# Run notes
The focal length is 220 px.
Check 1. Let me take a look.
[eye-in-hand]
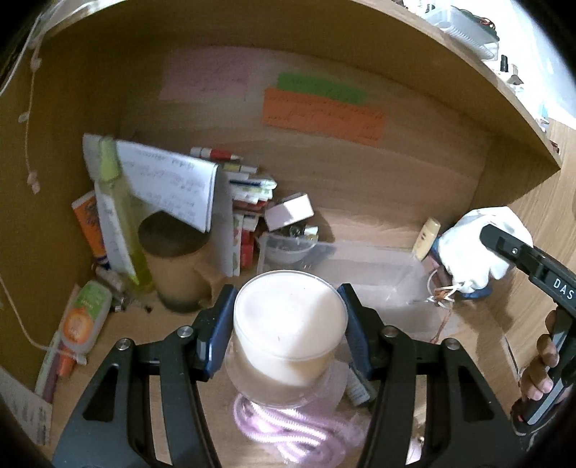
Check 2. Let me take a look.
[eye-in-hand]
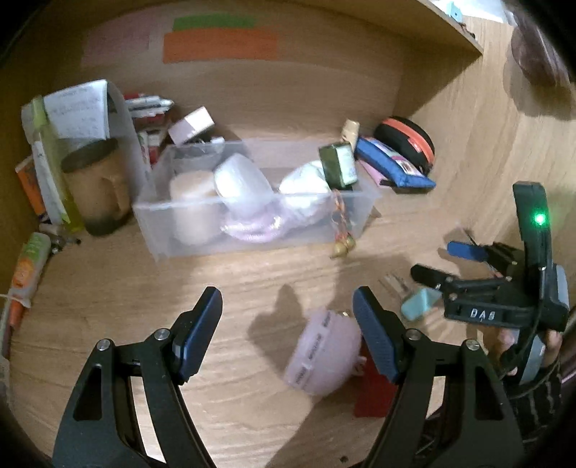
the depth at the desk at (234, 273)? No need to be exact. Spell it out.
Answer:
Two hundred twelve millimetres
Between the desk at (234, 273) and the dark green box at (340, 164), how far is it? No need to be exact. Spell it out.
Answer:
One hundred sixty-three millimetres
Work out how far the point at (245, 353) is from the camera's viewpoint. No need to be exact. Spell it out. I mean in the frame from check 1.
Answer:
Eighty-nine millimetres
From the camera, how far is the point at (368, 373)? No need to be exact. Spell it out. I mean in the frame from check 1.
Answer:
Sixty-three millimetres
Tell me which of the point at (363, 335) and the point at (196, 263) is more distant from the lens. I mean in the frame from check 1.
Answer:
The point at (196, 263)
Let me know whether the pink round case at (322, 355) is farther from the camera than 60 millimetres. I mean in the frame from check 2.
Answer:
Yep
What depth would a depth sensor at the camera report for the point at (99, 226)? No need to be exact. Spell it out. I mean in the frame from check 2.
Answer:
Two hundred nine millimetres
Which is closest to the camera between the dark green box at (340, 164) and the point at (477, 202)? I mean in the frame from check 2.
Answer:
The dark green box at (340, 164)
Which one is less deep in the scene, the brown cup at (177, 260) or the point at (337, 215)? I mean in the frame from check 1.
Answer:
The brown cup at (177, 260)
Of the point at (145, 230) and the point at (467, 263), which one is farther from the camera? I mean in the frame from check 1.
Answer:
The point at (467, 263)
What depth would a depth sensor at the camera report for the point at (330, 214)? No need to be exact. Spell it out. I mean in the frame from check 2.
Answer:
Two hundred twenty-seven millimetres
